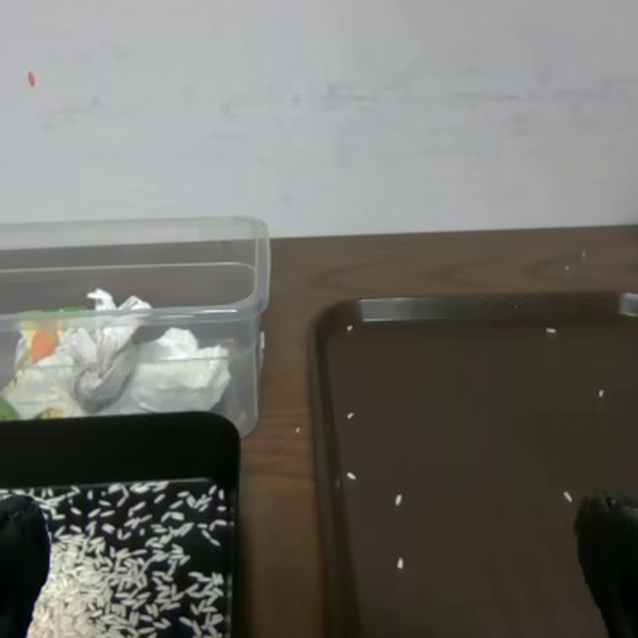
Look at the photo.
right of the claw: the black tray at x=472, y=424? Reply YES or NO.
YES
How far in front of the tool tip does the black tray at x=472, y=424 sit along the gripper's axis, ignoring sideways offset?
22.4 cm
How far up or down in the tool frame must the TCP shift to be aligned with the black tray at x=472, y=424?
down by 14.5 cm
